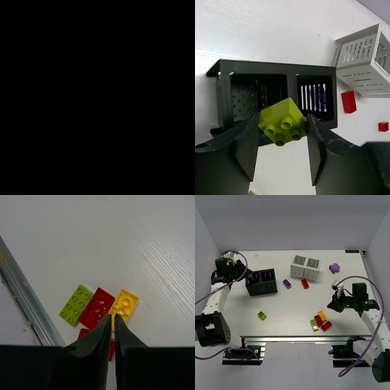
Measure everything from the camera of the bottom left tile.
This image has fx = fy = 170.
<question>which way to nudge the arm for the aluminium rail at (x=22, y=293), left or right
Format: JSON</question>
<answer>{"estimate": "left"}</answer>
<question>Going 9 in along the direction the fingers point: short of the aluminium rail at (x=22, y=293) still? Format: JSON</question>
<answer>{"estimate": false}</answer>
